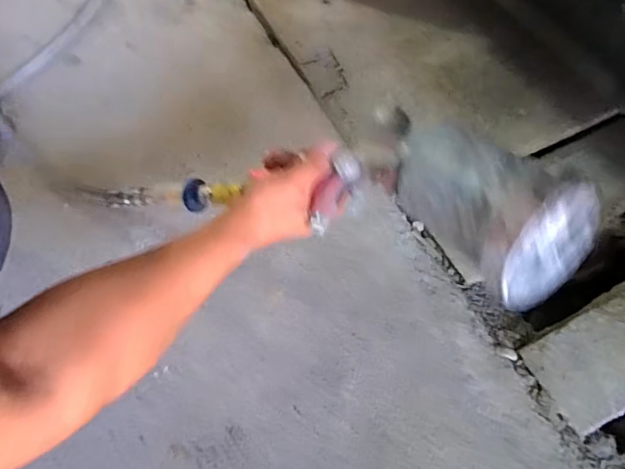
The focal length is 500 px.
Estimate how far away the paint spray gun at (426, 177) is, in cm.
45.8
